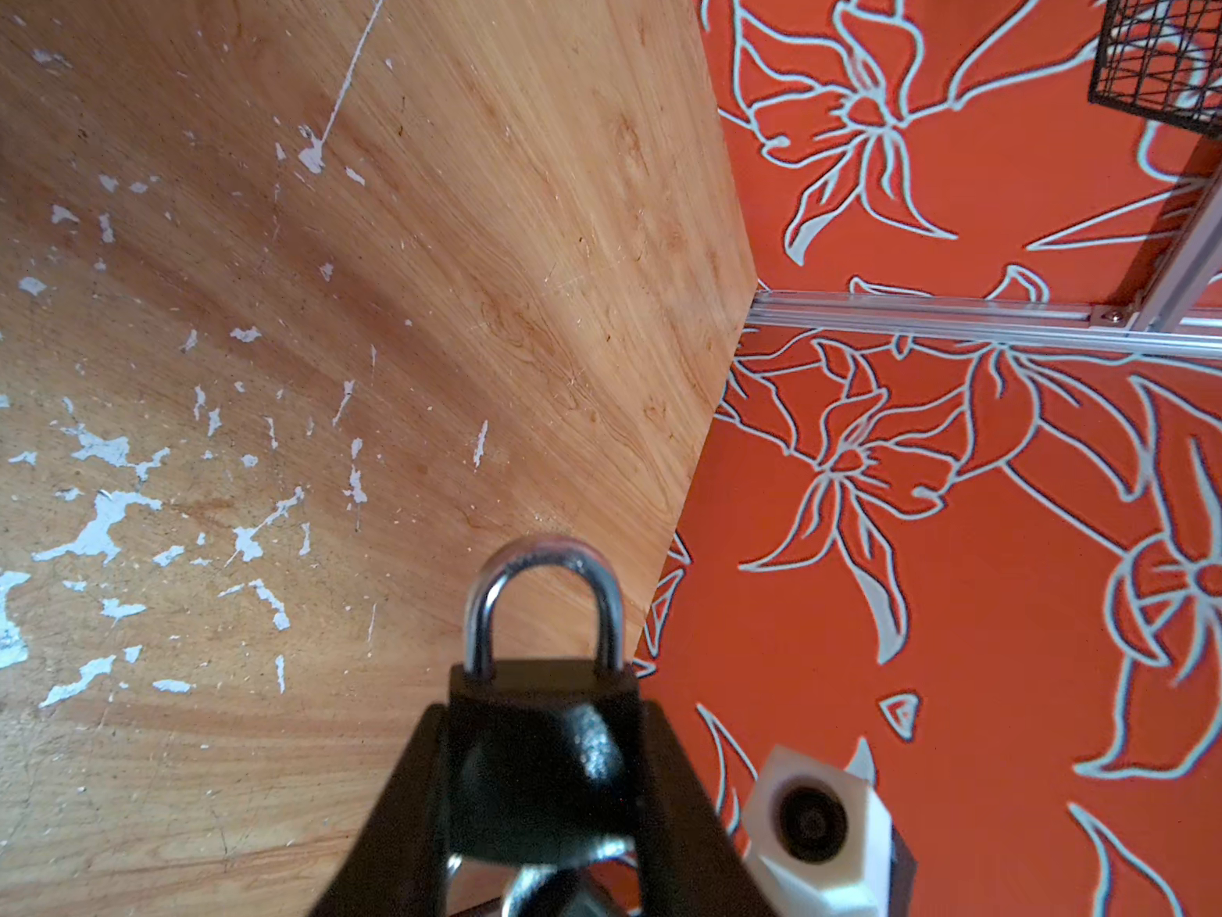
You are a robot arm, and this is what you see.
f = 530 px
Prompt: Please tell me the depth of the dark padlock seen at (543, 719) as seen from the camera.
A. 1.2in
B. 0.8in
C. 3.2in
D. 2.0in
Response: C. 3.2in

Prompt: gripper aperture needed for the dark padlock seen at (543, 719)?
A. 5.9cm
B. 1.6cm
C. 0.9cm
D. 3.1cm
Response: D. 3.1cm

